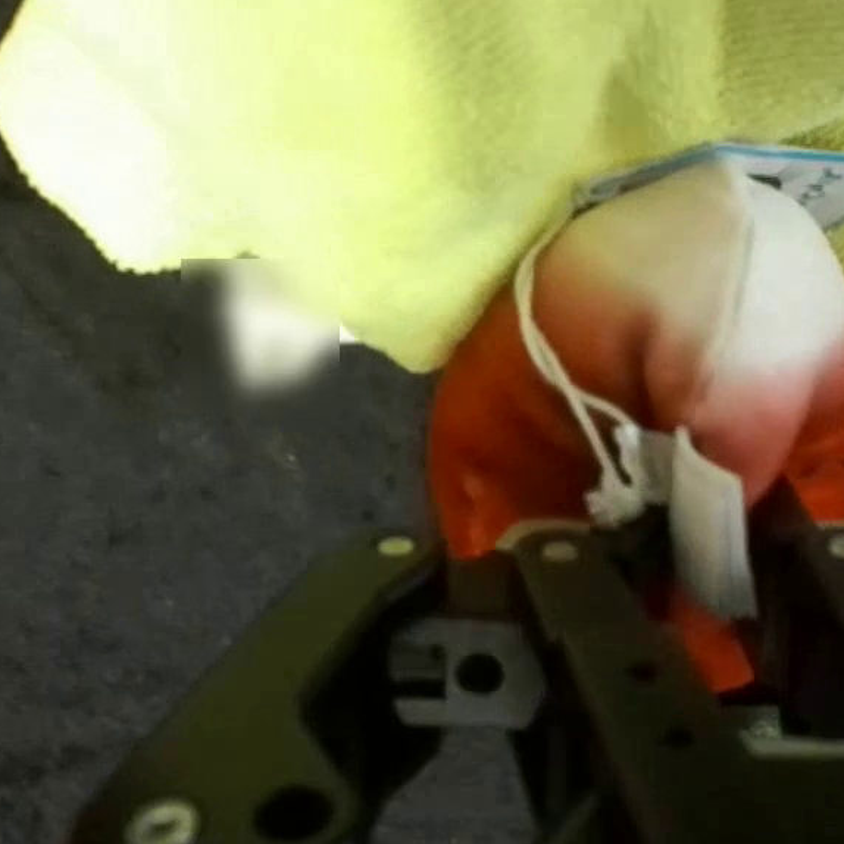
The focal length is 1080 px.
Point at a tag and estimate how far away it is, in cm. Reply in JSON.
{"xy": [707, 491], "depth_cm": 13.4}
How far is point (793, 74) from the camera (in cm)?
14.2
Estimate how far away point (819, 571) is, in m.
0.126
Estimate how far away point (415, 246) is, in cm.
14.9
